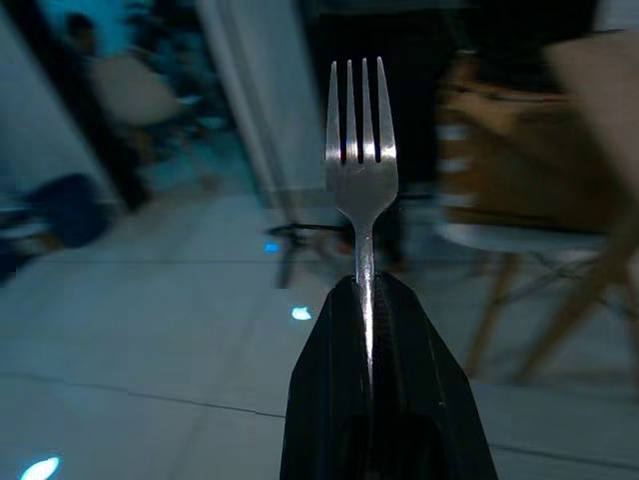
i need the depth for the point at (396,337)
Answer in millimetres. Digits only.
76
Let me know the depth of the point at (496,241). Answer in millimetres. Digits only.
799
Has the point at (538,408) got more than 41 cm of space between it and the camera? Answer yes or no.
Yes.
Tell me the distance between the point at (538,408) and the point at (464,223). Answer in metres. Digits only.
0.454
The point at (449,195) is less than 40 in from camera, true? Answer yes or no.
Yes.
